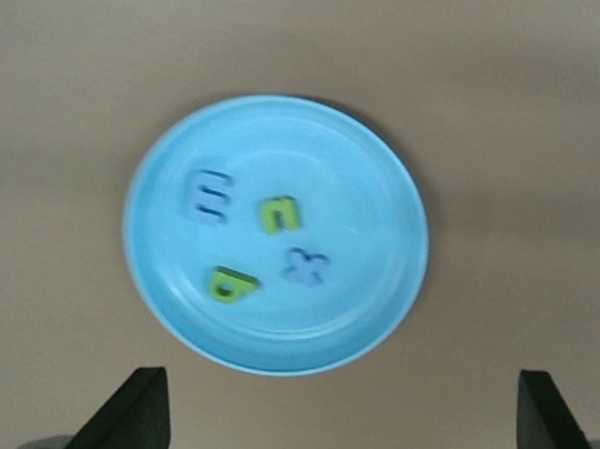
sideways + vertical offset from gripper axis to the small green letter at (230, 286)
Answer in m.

Left by 0.098 m / down by 0.038 m

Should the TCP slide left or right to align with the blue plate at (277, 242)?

Left

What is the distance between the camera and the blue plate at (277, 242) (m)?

Approximately 0.417 m

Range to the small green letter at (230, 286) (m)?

Approximately 0.427 m

